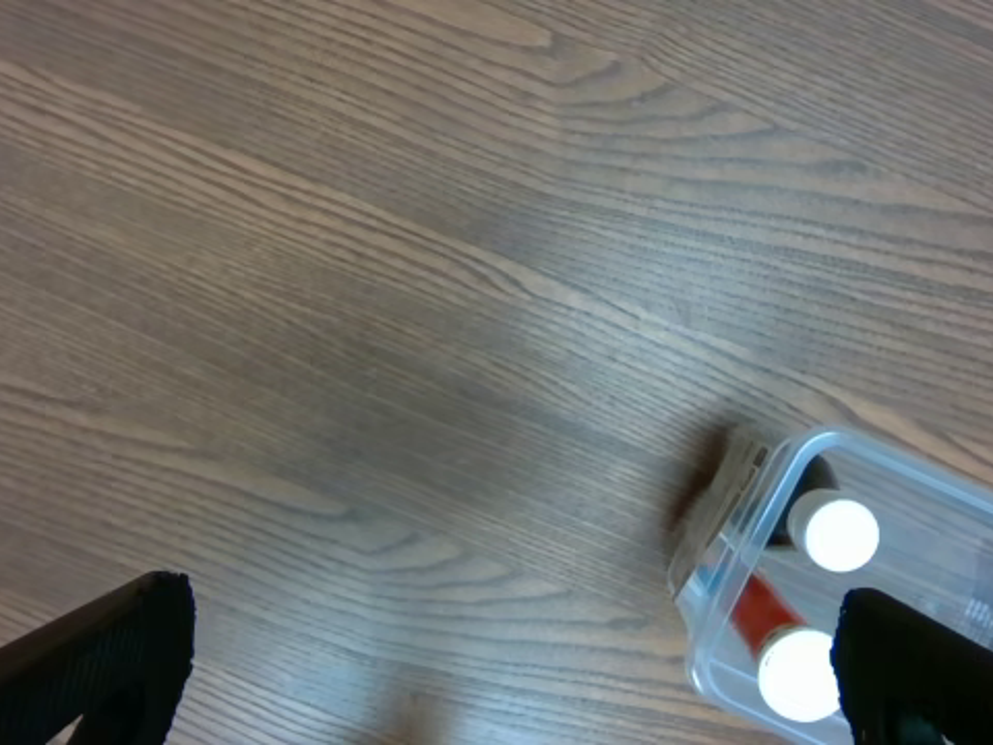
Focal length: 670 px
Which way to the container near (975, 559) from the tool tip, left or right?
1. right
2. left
1. right
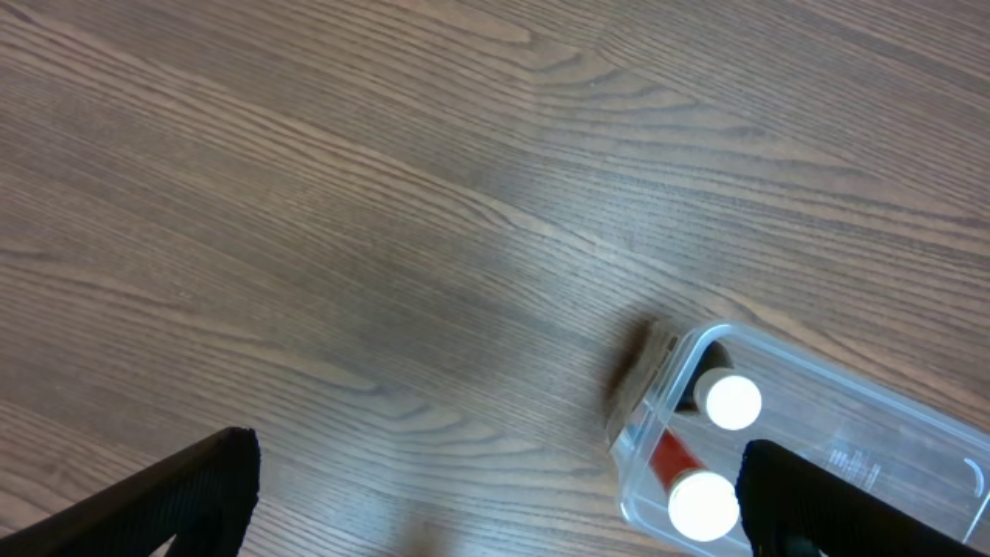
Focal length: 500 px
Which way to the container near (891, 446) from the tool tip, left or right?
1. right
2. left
1. right
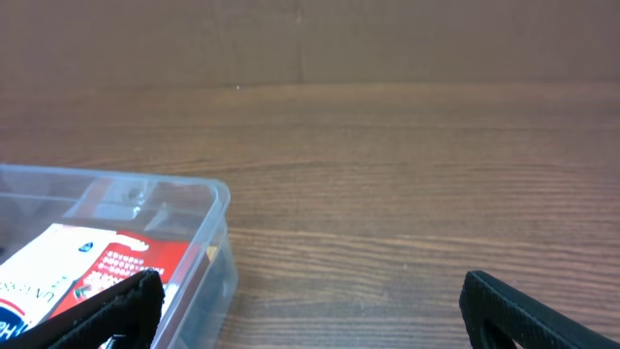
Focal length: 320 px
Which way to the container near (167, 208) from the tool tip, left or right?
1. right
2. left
2. left
